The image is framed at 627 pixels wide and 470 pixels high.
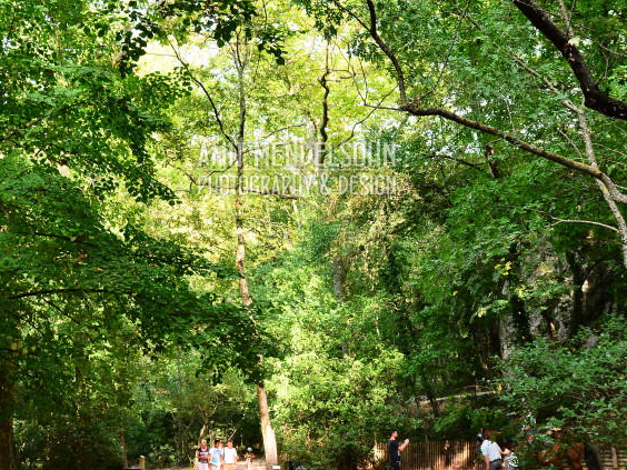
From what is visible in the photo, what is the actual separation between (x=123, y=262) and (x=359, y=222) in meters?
11.7

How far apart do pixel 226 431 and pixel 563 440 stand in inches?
816

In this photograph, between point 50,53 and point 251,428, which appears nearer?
point 50,53

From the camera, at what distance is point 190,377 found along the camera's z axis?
24878 millimetres

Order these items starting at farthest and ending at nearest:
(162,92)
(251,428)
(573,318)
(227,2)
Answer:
(251,428) → (573,318) → (162,92) → (227,2)

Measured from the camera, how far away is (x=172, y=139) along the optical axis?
17433 mm

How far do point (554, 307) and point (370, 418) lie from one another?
20.7 feet

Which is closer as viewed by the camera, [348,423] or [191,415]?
[348,423]

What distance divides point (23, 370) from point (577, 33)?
1062cm

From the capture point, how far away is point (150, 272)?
8098 mm

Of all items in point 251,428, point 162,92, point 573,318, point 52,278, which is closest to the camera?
point 52,278

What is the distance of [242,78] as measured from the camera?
59.5 feet

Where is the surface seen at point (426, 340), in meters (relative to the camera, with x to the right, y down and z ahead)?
(3.57, 3.29, 21.53)

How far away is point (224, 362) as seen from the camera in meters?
8.65

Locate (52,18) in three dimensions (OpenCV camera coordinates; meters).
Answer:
(-3.87, -3.21, 9.37)

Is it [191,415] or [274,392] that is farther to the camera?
[191,415]

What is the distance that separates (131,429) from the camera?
22452 mm

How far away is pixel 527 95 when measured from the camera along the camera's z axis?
1182cm

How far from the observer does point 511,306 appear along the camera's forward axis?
18.6 metres

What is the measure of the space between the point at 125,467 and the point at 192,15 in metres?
18.3

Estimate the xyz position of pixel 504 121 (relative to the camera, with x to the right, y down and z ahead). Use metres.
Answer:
(3.65, -2.20, 12.55)

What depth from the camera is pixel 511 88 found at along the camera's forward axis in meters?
12.0

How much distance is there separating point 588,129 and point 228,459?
1434cm
